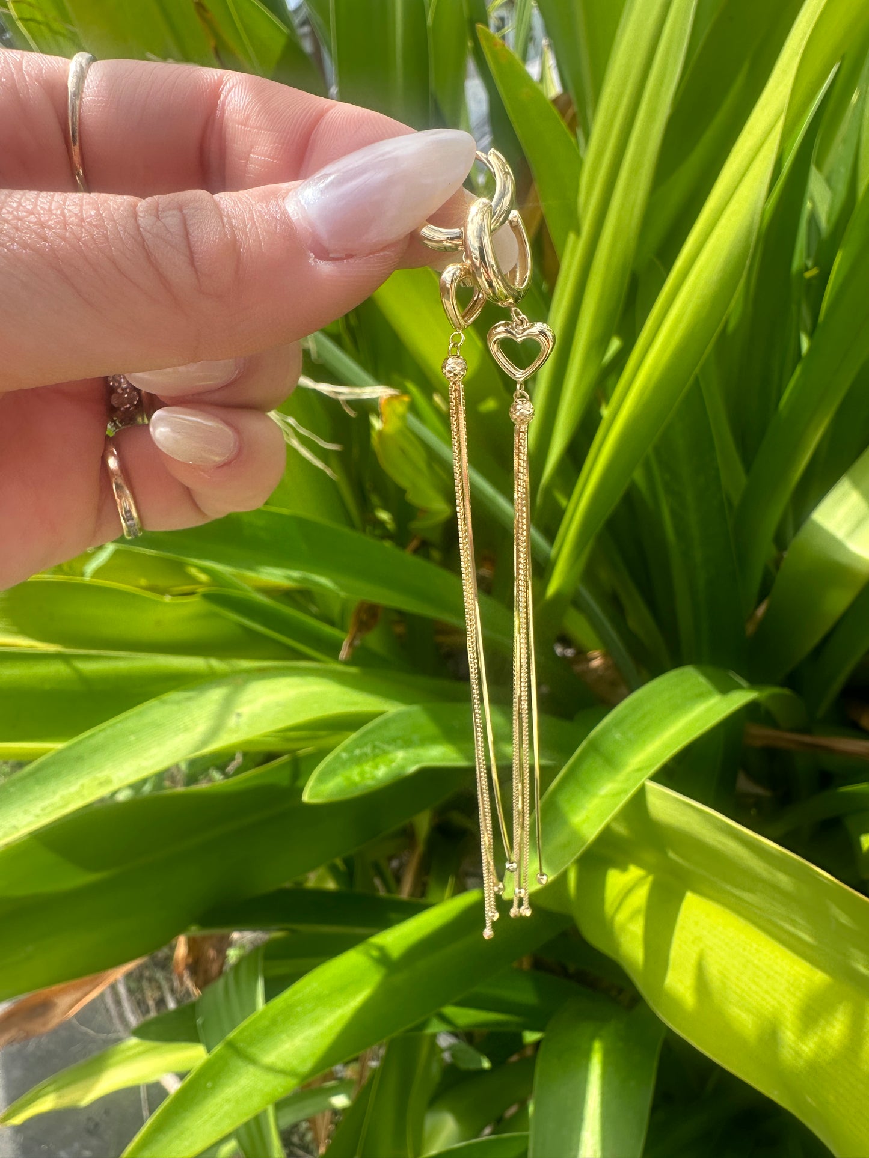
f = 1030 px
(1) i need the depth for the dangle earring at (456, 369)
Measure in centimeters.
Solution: 12.1
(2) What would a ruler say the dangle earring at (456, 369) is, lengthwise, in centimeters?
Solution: 9.2
